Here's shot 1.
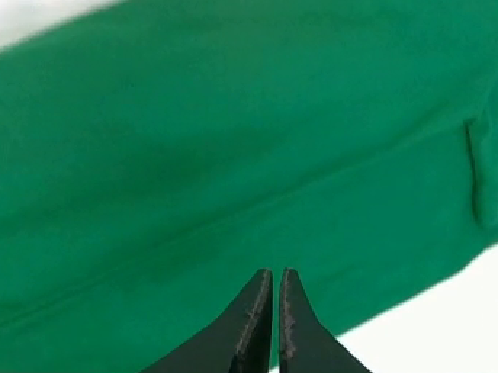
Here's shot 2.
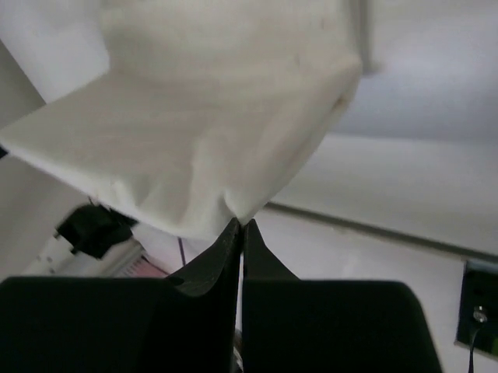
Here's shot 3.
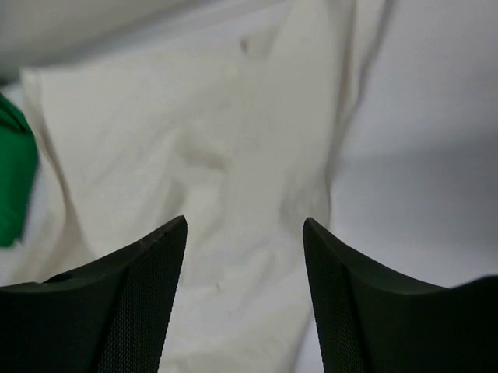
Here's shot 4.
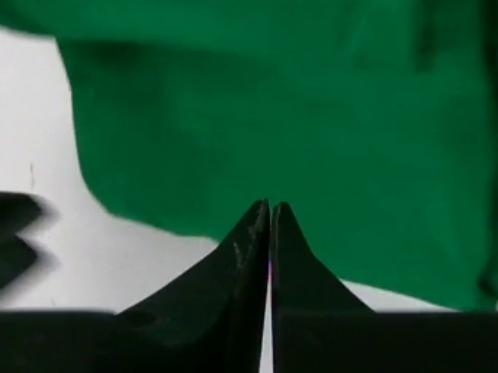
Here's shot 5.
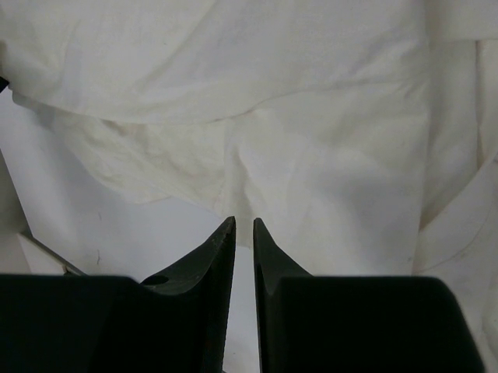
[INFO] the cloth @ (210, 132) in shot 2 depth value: 24 cm
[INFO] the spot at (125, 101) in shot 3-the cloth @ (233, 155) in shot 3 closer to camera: The cloth @ (233, 155) in shot 3
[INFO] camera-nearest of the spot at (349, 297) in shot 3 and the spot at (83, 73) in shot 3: The spot at (349, 297) in shot 3
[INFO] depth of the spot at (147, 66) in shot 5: 27 cm
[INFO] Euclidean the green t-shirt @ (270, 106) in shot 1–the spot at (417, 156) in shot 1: 9 cm
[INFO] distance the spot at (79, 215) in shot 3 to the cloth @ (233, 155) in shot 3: 27 cm
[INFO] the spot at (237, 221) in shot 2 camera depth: 14 cm
